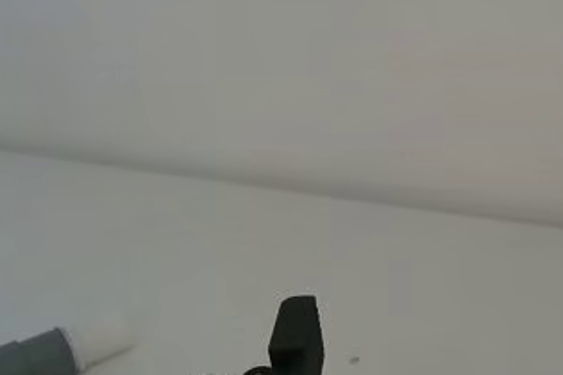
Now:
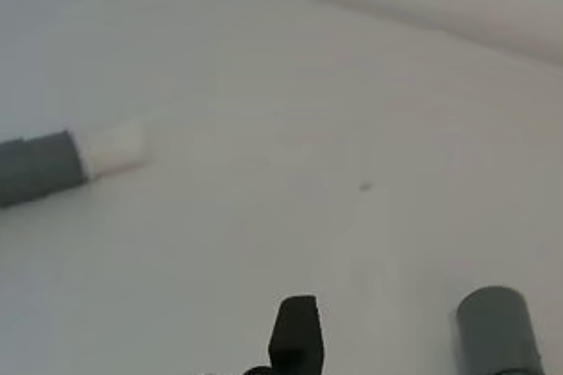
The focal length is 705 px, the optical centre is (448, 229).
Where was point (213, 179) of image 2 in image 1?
[205, 358]
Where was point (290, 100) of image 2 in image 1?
[271, 275]
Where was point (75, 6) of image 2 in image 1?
[58, 207]
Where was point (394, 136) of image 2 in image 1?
[374, 298]
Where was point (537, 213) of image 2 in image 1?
[518, 355]
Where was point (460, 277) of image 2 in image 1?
out of view
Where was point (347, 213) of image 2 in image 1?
out of view
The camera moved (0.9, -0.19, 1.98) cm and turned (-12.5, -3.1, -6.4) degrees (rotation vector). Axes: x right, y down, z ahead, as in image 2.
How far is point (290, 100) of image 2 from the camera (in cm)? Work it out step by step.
In image 1: (271, 275)
Lens distortion: small
With the camera's turn undone = (271, 275) rotated by (12.5, 3.1, 6.4) degrees = (314, 103)
Disparity in x = 314 - 290 = 24 px
Pixels from centre = 314 - 448 = -134 px
Depth = (focal length · move right - pixels from centre · move ahead) / disparity = (705 · 0.9 - (-134) · 1.98) / 24 = (634.5 - (-265.32)) / 24 = 899.82 / 24 = 37.5 cm
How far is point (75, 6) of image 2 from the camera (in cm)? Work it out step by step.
In image 1: (58, 207)
Lens distortion: small
With the camera's turn undone = (58, 207) rotated by (12.5, 3.1, 6.4) degrees = (106, 10)
Disparity in x = 106 - 75 = 31 px
Pixels from centre = 106 - 448 = -342 px
Depth = (focal length · move right - pixels from centre · move ahead) / disparity = (705 · 0.9 - (-342) · 1.98) / 31 = (634.5 - (-677.16)) / 31 = 1311.66 / 31 = 42.3 cm
